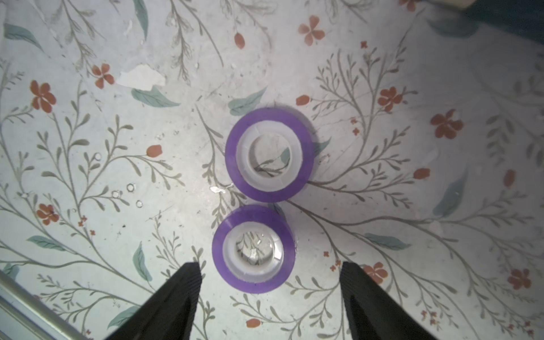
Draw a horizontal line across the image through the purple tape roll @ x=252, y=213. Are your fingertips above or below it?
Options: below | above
below

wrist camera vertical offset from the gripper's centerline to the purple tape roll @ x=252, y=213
up 0.7 cm

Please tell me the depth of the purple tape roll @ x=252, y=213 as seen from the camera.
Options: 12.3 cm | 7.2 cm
12.3 cm

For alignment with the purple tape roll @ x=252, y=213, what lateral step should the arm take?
left 1.2 cm

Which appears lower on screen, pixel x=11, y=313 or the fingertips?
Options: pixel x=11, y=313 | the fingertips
pixel x=11, y=313

